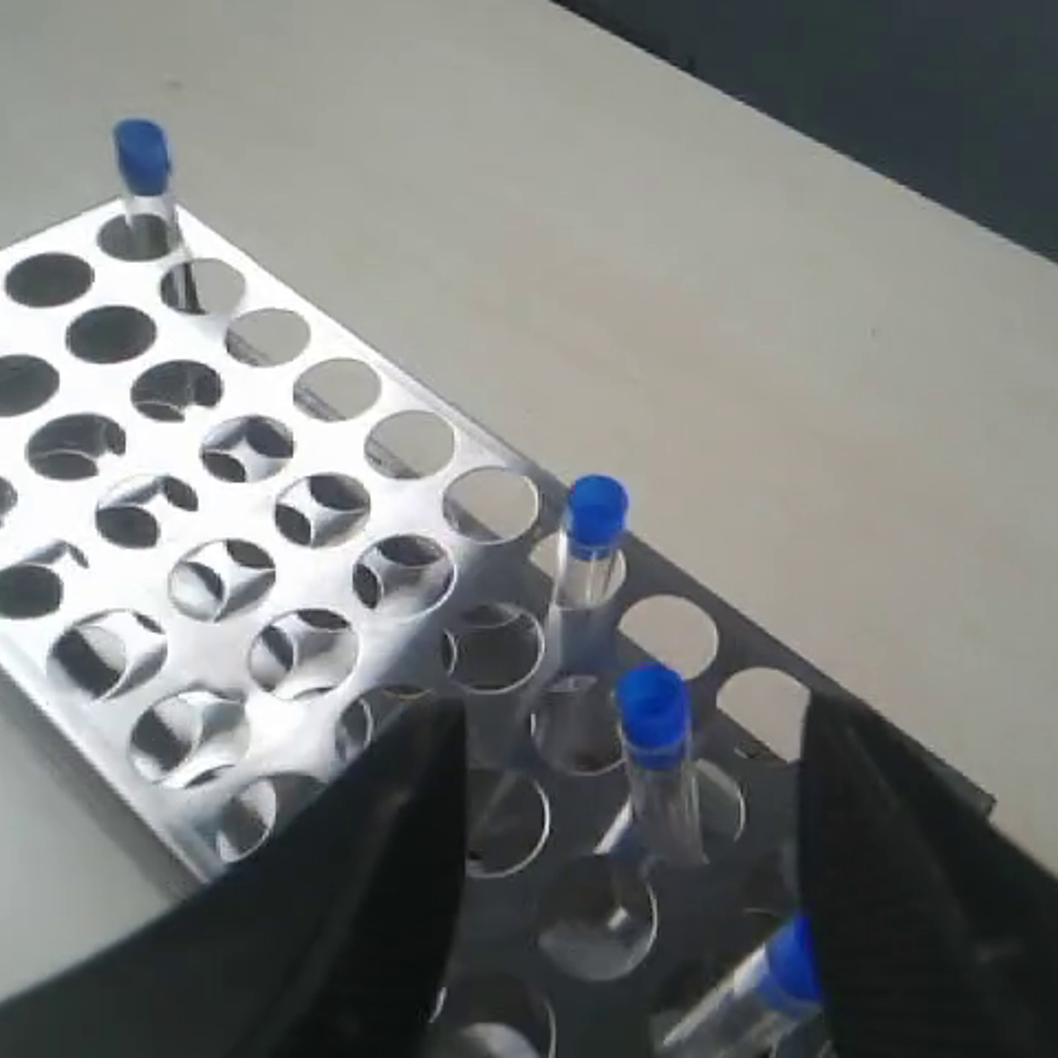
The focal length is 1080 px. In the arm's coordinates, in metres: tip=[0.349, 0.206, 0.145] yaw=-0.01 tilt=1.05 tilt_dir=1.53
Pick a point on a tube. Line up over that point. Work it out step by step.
Tube: at (651, 710)
Where the gripper would land: (595, 987)
Offset right in the picture: about 0.007 m
Offset up in the picture: about 0.034 m
Picture right, in the arm's axes = (cos(yaw), sin(yaw)) = (cos(-0.01), sin(-0.01)) = (1.000, -0.010)
Picture up, in the arm's axes = (-sin(yaw), cos(yaw)) = (0.010, 1.000)
Move = offset right * picture right + offset up * picture up = 0.007 * (1.000, -0.010) + 0.034 * (0.010, 1.000) = (0.007, 0.034) m
New position = tip + move = (0.349, 0.206) + (0.007, 0.034) = (0.356, 0.240) m
Distance to move = sqrt(0.007^2 + 0.034^2) = 0.035 m
Lined up before moving (within 0.02 m)? 0.035 >= 0.02, so no
